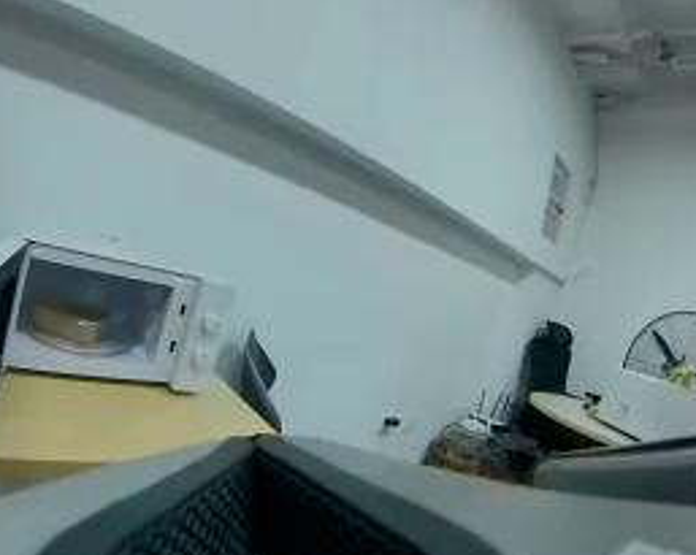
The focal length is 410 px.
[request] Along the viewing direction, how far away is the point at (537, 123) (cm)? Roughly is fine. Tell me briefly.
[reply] The point at (537, 123) sits 241 cm from the camera.
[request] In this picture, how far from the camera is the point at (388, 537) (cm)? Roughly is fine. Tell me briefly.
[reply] Seen from the camera, the point at (388, 537) lies at a depth of 7 cm.
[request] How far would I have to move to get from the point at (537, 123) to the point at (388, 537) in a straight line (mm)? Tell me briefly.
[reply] The point at (537, 123) and the point at (388, 537) sit about 2784 mm from each other.
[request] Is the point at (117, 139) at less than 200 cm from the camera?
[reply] yes
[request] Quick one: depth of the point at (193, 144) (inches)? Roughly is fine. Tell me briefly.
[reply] From where the picture was taken, the point at (193, 144) is about 44 in away.
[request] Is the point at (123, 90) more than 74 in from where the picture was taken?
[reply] no
